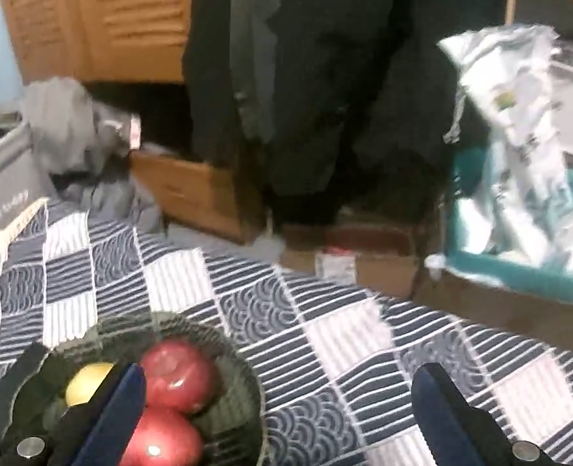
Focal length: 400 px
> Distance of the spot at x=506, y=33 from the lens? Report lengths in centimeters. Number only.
44.1
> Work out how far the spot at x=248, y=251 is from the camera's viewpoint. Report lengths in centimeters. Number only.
100.3
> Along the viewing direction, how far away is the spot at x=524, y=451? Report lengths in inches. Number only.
2.6
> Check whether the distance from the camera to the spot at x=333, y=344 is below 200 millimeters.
no
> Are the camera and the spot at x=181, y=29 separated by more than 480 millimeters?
yes
